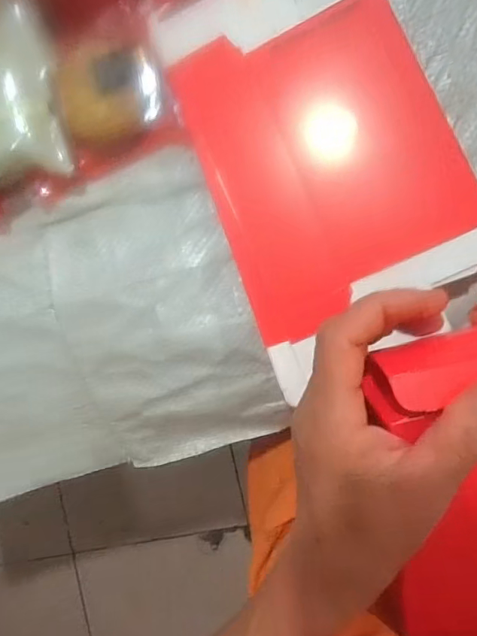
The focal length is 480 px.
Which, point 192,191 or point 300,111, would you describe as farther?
point 192,191

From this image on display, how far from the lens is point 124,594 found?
112.0cm

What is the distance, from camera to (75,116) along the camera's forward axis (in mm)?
336

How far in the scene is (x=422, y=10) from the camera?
31.9cm

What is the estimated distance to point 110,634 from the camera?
3.650ft

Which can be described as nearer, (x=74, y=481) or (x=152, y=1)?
(x=152, y=1)

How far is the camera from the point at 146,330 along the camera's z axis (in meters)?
0.347

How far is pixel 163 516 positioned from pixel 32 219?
0.908m

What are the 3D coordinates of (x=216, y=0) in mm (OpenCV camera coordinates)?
(-15, -210, 319)

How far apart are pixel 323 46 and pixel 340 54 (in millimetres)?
12

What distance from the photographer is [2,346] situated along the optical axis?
37.0cm

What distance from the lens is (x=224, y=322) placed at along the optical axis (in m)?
0.345

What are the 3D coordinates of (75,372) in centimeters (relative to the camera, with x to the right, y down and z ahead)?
(-12.3, 4.1, 36.5)

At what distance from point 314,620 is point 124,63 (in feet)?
1.133

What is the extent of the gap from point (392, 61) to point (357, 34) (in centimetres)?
2.9

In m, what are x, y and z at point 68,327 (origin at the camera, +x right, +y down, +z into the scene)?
(-0.126, 0.007, 0.358)

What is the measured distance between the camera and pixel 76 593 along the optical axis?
1.140 meters

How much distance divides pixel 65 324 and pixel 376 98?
264 millimetres

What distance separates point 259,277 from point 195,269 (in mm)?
53

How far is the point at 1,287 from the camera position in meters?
0.372

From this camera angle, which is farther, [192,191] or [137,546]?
[137,546]
